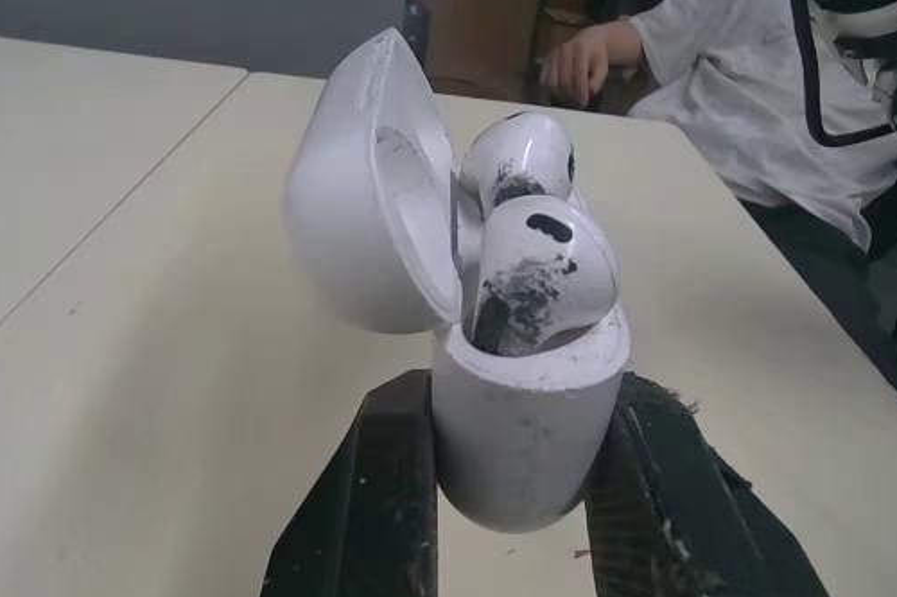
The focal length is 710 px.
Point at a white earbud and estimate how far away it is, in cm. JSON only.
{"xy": [548, 271], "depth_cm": 6.6}
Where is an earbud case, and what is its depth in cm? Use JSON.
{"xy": [352, 176], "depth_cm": 6.4}
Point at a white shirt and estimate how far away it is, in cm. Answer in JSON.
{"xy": [720, 43], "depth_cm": 100.1}
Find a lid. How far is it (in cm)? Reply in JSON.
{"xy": [368, 217], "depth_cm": 6.2}
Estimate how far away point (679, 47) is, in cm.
102.8
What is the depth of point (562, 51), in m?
0.953
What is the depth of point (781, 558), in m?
0.062
